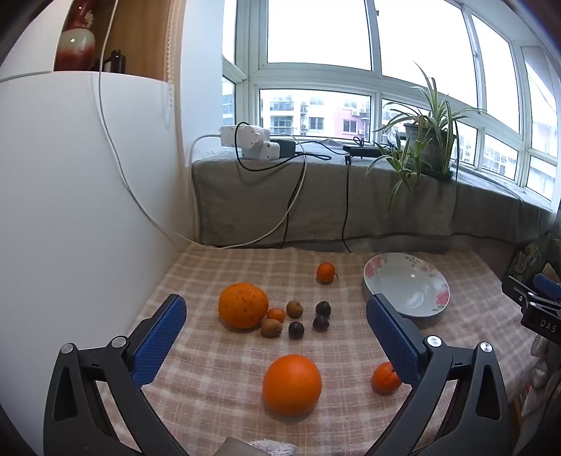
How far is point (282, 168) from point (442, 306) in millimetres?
404

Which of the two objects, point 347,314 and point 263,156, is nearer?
point 347,314

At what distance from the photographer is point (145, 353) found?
6.2cm

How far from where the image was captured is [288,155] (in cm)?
46.3

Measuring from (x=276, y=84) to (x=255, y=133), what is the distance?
80.7 centimetres

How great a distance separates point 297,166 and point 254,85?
2.843 feet

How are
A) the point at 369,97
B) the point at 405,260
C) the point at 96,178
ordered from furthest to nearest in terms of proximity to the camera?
the point at 369,97 > the point at 405,260 > the point at 96,178

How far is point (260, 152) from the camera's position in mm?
445

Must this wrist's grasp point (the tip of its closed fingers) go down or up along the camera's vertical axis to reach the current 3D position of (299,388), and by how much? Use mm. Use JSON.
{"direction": "down", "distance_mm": 119}

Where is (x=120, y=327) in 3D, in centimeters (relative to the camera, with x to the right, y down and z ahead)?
(-24.4, 14.8, 24.8)

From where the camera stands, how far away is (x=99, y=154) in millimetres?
209

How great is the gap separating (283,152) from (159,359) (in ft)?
1.499

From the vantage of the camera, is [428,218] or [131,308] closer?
[131,308]

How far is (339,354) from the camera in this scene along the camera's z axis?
25.2 cm

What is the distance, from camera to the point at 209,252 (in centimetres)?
48.4

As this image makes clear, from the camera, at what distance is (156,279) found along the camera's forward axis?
36.7cm

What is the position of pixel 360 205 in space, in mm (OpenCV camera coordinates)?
(187, -62, 452)

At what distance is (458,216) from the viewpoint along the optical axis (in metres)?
0.428

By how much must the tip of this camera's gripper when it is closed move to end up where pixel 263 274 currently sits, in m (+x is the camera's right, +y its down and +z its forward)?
(-0.025, 0.046, 0.286)

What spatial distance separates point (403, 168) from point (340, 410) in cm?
38.4

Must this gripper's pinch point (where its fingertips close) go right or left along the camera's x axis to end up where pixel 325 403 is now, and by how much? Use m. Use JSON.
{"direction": "right", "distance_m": 0.057}

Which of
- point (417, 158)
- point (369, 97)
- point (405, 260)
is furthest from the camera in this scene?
point (369, 97)

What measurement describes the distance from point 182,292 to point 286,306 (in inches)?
7.62

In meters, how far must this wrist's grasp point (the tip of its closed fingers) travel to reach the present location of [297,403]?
0.139

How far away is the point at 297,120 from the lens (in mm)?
1099

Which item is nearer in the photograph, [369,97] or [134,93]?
[134,93]

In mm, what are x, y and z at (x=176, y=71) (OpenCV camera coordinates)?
(-220, -354, 335)
